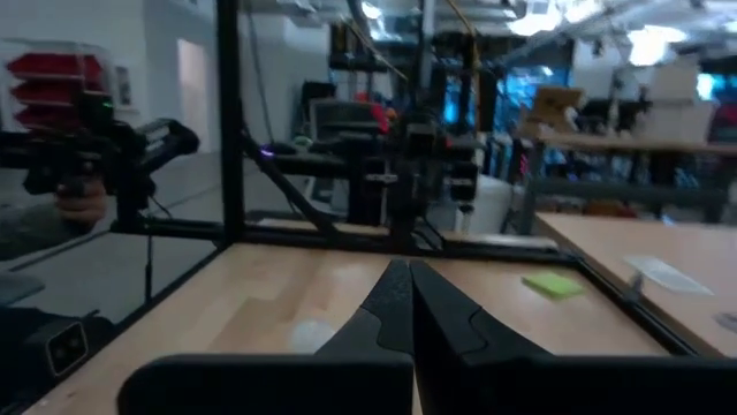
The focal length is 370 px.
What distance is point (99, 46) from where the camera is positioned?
3.789 metres

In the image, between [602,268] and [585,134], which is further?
[585,134]

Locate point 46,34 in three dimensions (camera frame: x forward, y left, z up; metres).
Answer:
(3.500, 3.050, 1.654)

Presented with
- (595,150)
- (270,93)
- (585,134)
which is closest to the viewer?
(585,134)

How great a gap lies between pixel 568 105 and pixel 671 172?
3.285 ft

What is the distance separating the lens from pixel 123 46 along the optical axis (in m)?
3.982

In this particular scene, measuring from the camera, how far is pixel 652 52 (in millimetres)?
4601

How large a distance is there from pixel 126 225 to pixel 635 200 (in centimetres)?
284.1

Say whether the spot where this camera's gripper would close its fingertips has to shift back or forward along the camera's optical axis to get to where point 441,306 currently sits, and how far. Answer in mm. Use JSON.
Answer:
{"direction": "back", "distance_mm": 33}

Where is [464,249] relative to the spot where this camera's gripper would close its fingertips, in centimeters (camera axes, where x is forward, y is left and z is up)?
(68.1, -18.8, -6.5)

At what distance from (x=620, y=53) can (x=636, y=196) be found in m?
3.302

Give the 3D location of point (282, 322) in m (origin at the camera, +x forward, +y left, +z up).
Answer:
(0.519, 0.121, -0.156)

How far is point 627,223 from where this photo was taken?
3.548ft

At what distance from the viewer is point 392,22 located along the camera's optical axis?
4782 mm

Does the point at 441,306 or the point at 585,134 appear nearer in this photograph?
the point at 441,306

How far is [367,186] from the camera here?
2.032ft

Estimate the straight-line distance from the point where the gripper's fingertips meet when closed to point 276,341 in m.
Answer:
0.415

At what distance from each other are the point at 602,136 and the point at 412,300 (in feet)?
9.628

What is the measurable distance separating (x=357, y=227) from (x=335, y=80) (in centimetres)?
461.6

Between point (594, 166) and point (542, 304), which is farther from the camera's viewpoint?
point (594, 166)

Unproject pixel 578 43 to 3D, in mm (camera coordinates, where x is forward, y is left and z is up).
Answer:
(4862, -2726, 2178)

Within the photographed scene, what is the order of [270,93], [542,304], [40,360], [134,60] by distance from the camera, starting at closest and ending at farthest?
[40,360]
[542,304]
[134,60]
[270,93]

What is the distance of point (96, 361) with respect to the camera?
1.385 ft

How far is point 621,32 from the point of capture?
469.0 centimetres

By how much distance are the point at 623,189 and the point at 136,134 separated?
274.4 centimetres

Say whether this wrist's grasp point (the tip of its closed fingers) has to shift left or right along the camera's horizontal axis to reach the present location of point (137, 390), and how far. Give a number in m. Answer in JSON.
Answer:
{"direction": "left", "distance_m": 0.033}

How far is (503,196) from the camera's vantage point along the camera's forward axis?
9.250ft
